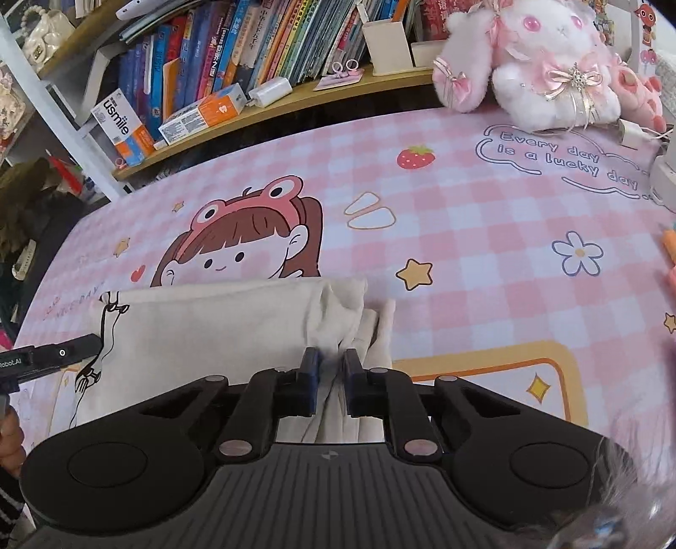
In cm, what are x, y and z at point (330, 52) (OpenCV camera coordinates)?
(0.4, -32.0, 35.8)

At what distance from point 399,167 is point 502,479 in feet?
0.910

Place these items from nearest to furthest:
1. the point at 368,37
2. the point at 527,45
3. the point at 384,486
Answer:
1. the point at 384,486
2. the point at 527,45
3. the point at 368,37

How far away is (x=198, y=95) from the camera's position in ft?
1.383

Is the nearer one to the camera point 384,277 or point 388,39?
point 384,277

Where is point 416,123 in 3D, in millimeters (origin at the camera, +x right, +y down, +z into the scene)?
(100, -178, 316)

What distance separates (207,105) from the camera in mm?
391

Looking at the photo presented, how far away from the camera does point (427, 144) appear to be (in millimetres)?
287

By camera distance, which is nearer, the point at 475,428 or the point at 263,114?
the point at 475,428

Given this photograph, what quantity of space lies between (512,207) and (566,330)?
0.108m

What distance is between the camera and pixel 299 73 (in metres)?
0.386

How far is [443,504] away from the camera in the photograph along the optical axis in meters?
0.040

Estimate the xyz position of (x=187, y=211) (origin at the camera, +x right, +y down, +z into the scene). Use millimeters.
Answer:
(-174, -87, 360)

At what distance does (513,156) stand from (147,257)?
1.347 ft

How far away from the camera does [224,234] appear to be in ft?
0.995

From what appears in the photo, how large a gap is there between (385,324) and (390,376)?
0.085 metres

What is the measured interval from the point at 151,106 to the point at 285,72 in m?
0.256

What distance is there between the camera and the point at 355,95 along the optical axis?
1.149ft

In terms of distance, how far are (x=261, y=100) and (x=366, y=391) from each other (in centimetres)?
41.6

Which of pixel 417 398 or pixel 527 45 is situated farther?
pixel 527 45

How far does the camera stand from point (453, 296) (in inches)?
7.43

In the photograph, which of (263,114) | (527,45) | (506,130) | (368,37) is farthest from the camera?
(263,114)

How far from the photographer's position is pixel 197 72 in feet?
1.274
